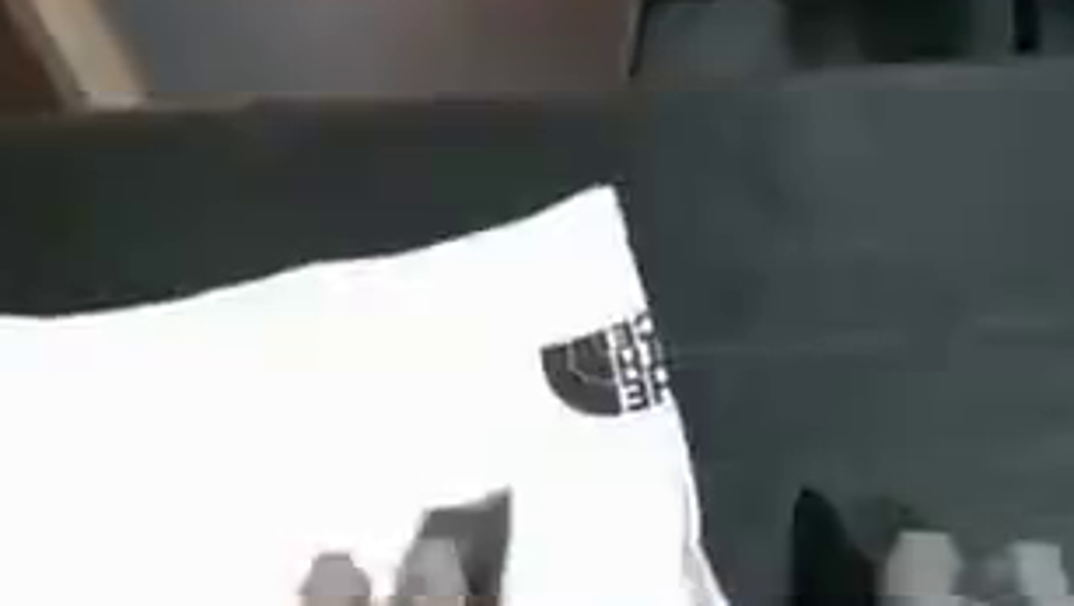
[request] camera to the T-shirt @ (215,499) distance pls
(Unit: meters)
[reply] 0.245 m
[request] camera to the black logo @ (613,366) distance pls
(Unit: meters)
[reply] 0.258 m
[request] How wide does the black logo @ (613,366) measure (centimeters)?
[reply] 2.5 cm
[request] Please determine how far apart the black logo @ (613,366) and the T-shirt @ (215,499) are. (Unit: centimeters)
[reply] 9.1 cm
